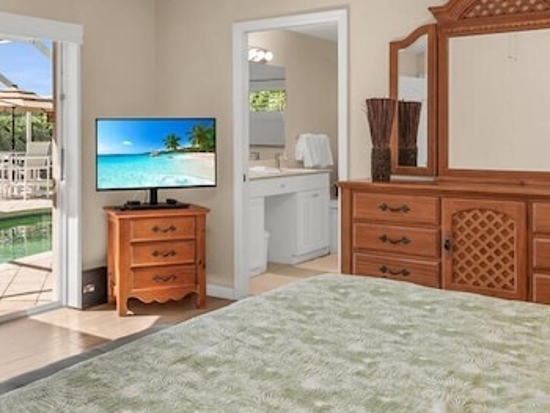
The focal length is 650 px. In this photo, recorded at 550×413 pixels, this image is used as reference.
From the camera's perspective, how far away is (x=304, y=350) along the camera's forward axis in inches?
65.9

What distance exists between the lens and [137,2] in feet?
16.7

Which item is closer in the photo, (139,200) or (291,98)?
(139,200)

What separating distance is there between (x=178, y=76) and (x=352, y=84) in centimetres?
153

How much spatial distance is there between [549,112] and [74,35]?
3.09 m

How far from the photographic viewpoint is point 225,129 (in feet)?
16.5

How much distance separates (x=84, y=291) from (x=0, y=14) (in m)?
2.06

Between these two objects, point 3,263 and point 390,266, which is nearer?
point 390,266

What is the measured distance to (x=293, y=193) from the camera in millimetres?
6347

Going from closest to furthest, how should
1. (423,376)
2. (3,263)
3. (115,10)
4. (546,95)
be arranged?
1. (423,376)
2. (546,95)
3. (115,10)
4. (3,263)

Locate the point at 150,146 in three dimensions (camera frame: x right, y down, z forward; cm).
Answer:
(-93, -44, 476)

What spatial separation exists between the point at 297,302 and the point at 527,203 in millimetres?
1773

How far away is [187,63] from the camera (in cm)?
516

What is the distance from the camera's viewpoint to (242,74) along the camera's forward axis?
16.3 feet

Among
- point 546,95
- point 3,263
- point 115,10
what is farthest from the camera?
point 3,263

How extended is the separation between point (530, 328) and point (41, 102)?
6604 mm

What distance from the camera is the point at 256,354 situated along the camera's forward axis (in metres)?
1.65

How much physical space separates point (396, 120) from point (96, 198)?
7.41 ft

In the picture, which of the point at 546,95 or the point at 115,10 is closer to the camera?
the point at 546,95

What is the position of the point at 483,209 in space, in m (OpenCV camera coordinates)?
(1.06, 0.01, 3.54)

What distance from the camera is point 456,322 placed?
2.00 meters

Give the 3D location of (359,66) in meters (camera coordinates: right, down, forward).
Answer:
(0.55, -0.94, 4.42)

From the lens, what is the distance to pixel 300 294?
2.24m
